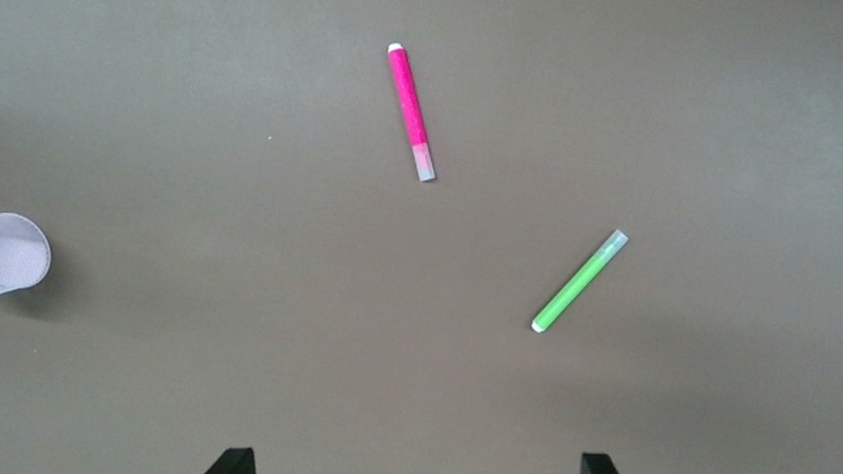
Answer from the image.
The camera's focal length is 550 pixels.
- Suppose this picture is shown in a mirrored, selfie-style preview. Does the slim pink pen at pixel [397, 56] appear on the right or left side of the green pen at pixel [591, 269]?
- Right.
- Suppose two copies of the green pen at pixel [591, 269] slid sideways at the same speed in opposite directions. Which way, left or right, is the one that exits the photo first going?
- Right.
